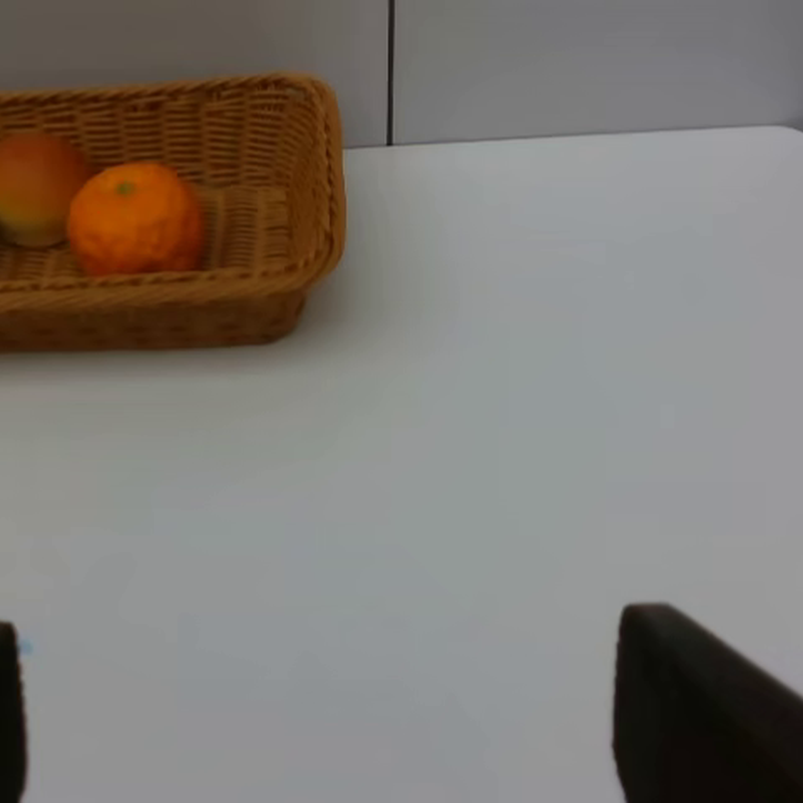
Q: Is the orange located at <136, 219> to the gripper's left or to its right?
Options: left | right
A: left
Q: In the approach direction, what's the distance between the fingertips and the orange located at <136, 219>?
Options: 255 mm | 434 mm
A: 434 mm
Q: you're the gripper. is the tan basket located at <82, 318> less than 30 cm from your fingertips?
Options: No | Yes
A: No
